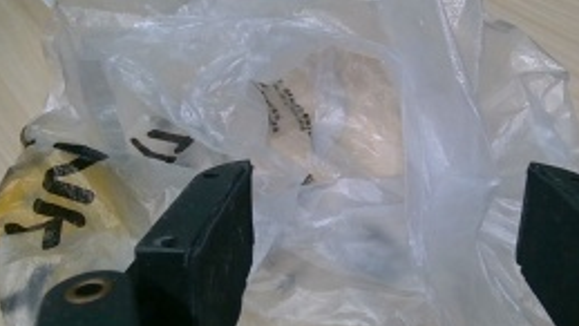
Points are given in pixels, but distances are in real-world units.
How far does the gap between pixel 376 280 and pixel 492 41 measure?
0.445 feet

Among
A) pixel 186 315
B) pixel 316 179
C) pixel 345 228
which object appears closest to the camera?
pixel 186 315

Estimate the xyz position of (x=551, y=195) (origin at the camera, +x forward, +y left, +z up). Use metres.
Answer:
(0.083, -0.047, -0.006)

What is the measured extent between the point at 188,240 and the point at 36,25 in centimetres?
34.6

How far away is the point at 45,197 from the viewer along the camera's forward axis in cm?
20.6

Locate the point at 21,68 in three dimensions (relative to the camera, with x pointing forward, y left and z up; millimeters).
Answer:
(328, 170, 61)

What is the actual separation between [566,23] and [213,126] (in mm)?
263

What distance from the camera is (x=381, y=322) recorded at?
19.1 centimetres

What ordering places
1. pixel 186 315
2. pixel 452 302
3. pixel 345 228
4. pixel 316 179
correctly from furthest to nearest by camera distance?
1. pixel 316 179
2. pixel 345 228
3. pixel 452 302
4. pixel 186 315

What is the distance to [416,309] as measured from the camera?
0.629 feet

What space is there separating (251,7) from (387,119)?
94 millimetres

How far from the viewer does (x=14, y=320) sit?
175 mm

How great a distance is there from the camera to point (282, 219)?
0.21 meters

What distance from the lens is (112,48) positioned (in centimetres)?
23.2

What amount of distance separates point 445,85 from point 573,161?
0.257ft

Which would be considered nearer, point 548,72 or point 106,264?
point 106,264

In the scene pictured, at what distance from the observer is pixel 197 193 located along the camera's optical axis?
0.09 metres

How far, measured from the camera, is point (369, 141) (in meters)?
0.26

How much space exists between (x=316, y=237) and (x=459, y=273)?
0.227ft

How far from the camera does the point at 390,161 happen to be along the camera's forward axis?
0.25m

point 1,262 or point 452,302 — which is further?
point 1,262

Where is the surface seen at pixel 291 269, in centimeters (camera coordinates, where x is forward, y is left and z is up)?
(20.9, -0.2, -4.5)
